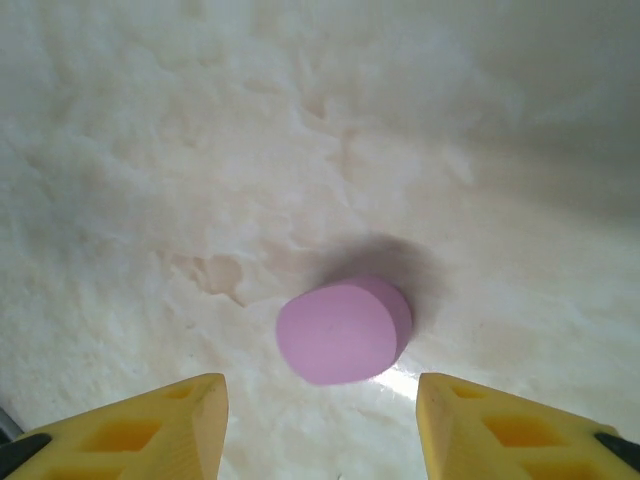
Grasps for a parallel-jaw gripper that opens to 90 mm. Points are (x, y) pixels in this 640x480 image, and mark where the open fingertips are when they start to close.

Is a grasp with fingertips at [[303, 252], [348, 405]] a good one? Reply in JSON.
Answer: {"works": true}

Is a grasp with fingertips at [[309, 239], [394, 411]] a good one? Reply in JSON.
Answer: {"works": true}

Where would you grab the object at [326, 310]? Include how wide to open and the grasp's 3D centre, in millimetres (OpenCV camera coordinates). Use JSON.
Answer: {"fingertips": [[327, 257], [373, 390]], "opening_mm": 63, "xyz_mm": [13, 36, 176]}

